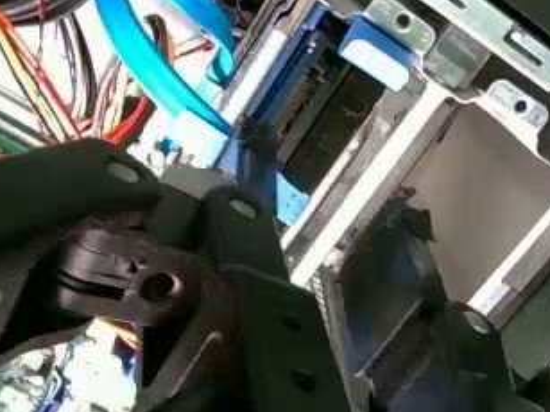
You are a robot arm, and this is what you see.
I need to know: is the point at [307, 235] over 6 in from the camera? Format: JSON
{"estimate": true}
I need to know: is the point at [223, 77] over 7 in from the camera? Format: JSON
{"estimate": true}
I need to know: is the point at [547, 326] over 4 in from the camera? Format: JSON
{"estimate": true}
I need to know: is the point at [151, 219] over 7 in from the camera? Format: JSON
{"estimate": false}
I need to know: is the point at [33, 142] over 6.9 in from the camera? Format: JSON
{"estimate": true}
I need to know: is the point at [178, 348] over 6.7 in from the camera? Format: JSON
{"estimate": false}
